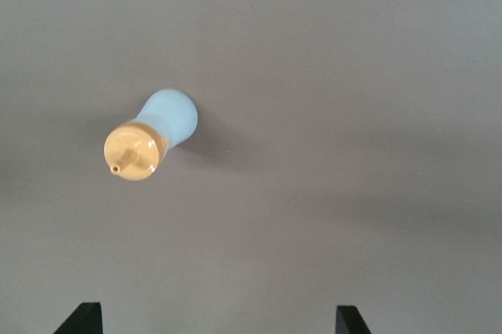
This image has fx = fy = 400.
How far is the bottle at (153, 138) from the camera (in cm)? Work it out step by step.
True size ≈ 4.4 cm
Opposite edges: (134, 119), (166, 151)
Size in the image = sqrt((166 - 134)^2 + (151 - 119)^2) = 45 px
Distance from the camera = focal length * true size / size in the image = 400 * 4.4 / 45 = 39.1 cm
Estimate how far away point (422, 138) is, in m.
0.511
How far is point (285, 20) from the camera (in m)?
0.469
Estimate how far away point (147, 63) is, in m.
0.497
